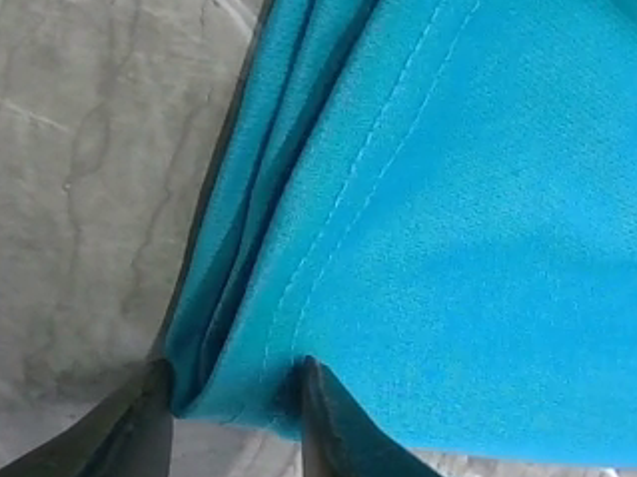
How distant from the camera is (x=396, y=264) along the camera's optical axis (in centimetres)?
15.5

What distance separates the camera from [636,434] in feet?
0.644

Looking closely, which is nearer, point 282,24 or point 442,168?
point 282,24

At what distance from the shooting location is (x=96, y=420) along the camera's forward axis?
10.9 centimetres

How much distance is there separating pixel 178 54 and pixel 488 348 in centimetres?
9.1

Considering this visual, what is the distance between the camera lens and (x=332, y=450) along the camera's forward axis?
0.099 m

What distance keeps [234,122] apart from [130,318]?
0.040 meters

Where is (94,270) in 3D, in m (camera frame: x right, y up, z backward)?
(-0.039, -0.006, -0.135)

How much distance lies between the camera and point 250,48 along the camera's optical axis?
0.132 m

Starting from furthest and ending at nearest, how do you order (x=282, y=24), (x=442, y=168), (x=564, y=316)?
(x=564, y=316) > (x=442, y=168) > (x=282, y=24)

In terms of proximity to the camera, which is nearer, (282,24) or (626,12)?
(282,24)

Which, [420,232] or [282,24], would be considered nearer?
[282,24]

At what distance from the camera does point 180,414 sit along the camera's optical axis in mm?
148

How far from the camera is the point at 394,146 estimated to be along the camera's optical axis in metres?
0.142

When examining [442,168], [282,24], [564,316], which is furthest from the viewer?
[564,316]

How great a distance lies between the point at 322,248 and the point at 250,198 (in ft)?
0.053

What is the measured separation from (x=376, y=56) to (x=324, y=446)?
6.4 cm

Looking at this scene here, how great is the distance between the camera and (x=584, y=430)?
189mm

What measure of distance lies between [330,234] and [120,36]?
0.162 feet

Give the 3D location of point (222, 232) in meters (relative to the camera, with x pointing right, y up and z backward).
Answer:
(-0.017, 0.001, -0.139)

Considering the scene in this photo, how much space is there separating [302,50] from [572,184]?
0.215ft

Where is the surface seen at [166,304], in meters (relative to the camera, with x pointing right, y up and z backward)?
(-0.028, -0.012, -0.143)

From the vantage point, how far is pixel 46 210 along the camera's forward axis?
12.7 cm
